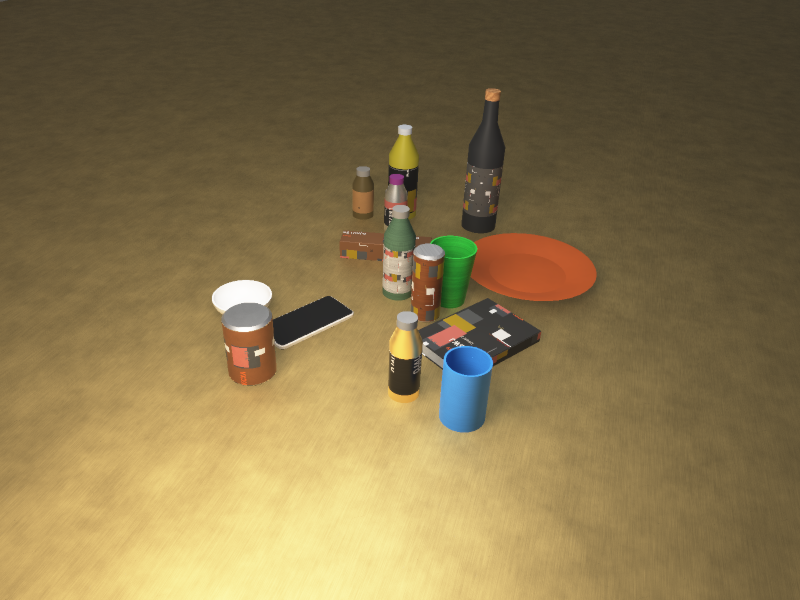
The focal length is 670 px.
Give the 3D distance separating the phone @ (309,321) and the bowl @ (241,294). 0.5 feet
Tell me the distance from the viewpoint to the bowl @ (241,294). 4.0 feet
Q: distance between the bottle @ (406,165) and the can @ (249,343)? 2.1 feet
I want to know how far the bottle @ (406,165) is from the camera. 4.7 feet
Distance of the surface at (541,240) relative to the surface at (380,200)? 1.3 feet
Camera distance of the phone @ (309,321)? 3.8 feet
